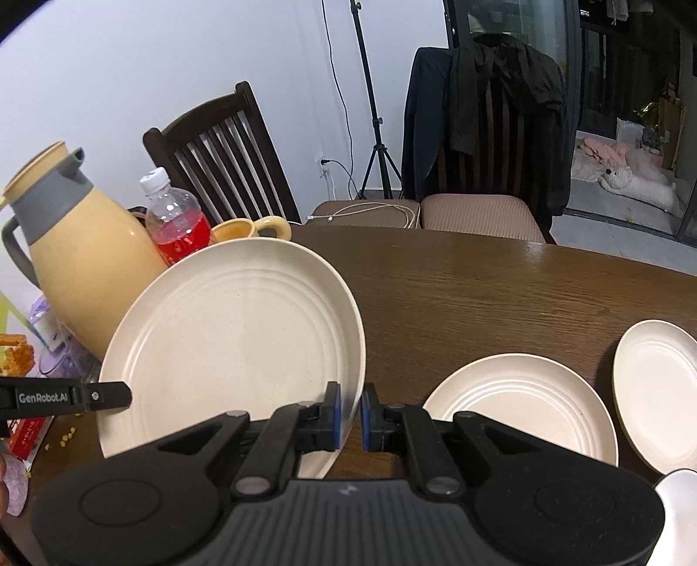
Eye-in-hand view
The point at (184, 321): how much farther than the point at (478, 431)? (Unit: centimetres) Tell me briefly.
12.4cm.
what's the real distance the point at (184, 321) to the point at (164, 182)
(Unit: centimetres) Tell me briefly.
The distance is about 16.4cm.
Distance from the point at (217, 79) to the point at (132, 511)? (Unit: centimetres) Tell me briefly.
About 102.3cm apart.
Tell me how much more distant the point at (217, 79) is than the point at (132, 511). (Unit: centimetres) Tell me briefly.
Just about 64.9cm.
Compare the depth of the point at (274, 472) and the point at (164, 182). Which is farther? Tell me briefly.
The point at (164, 182) is the more distant one.
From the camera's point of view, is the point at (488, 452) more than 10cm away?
no
